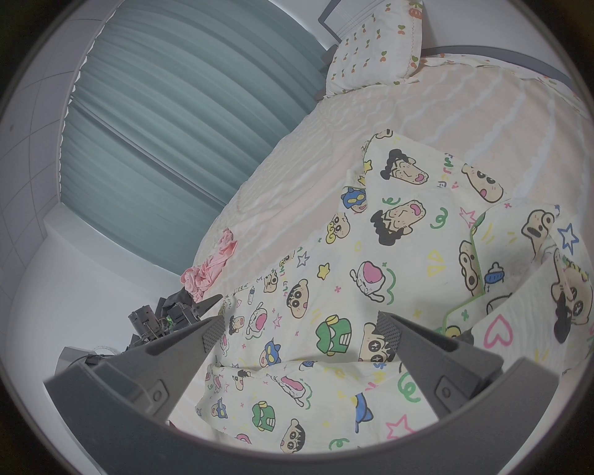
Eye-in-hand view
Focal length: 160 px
real distance the point at (373, 116) to the point at (258, 323):
531 mm.
the point at (404, 341)–the point at (385, 195) distance:
164 mm.
depth reading for the point at (404, 341):
58 mm.
which farther the point at (385, 195) vs the point at (355, 208):
The point at (355, 208).
the point at (355, 208) distance from the point at (226, 193):
1554 mm.
more distant of the point at (402, 261) / the point at (258, 323):
The point at (258, 323).
